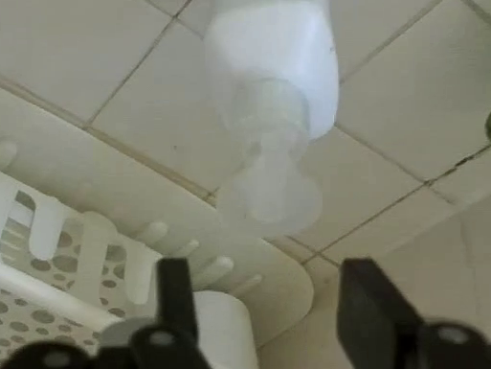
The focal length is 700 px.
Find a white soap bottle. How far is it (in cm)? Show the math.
Position in the image: (273, 64)
Opposite edges: (206, 56), (333, 47)
Size in the image = sqrt((333 - 206)**2 + (56 - 47)**2) = 127 px
Actual size ~ 5.0 cm
Depth = focal length * actual size / size in the image = 700 * 5.0 / 127 = 27.6 cm
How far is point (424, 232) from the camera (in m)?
0.534
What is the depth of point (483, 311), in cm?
45.6
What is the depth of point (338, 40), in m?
0.417
